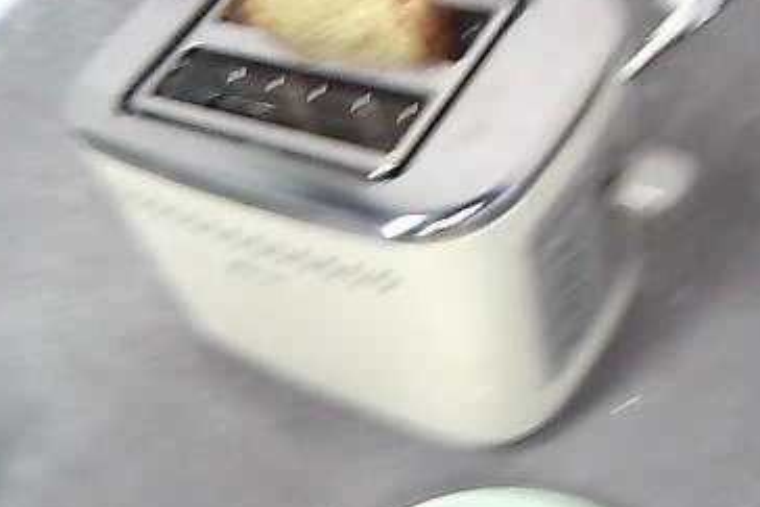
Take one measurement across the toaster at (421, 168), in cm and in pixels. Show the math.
Actual size ≈ 29.0 cm
Opposite edges: (125, 22), (636, 274)
Size in the image = √((636 - 125)² + (274 - 22)²) = 570 px
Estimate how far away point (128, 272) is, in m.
0.66
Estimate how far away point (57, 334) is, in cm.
64.3
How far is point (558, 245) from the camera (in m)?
0.39
